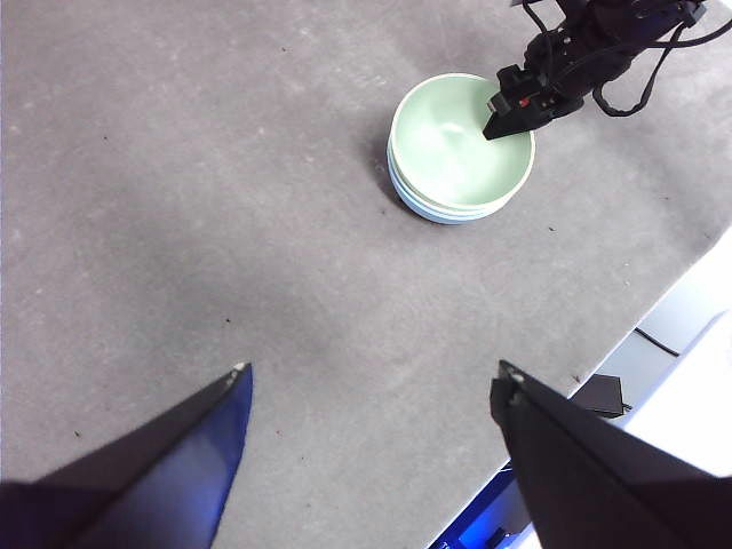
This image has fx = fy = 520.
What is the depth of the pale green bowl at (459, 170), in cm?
52.4
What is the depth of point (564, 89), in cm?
46.1
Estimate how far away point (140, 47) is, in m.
0.599
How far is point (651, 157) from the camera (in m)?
0.634
